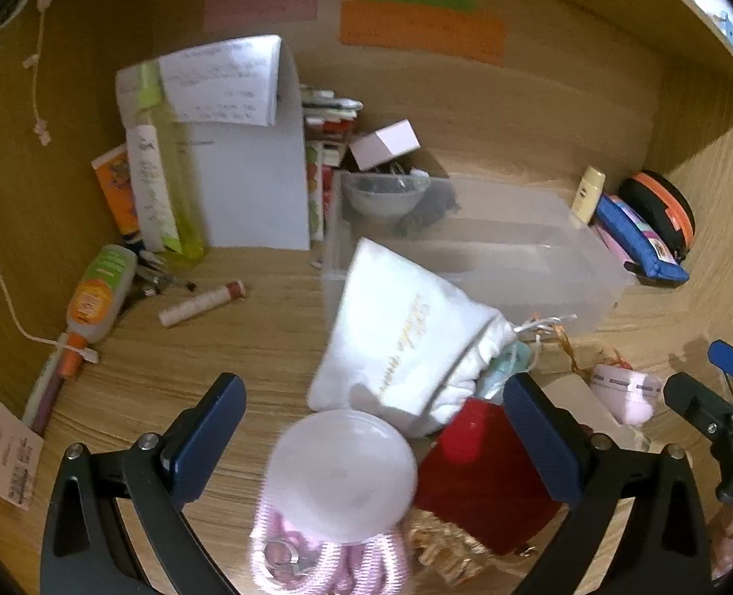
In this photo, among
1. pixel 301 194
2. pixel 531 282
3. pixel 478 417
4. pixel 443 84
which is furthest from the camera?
pixel 443 84

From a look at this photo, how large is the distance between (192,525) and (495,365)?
22.0cm

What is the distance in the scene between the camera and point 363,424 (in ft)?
0.438

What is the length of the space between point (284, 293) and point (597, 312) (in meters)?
0.285

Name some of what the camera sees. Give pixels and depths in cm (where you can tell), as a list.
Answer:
- clear plastic bin (526, 259)
- pink coiled cord (324, 572)
- round translucent lid (342, 471): 11.9 cm
- red pouch (486, 486): 11.6 cm
- white folder (254, 173): 26.4 cm
- white drawstring bag (400, 345): 15.9 cm

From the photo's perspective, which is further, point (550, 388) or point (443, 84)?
point (443, 84)

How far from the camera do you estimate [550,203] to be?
1.000 feet

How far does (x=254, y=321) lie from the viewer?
0.809ft

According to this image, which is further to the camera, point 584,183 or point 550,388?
point 584,183

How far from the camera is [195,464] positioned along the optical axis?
0.066 meters

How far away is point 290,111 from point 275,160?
5.0 cm

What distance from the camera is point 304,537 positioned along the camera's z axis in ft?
0.427

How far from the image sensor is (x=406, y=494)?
0.372 feet

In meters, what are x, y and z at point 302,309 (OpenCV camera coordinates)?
(-0.054, 0.010, 0.260)

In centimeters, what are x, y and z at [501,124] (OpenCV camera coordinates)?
(18.0, -23.1, 34.2)

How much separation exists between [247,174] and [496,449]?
294mm

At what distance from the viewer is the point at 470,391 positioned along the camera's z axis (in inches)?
6.48

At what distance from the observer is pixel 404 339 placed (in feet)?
0.520
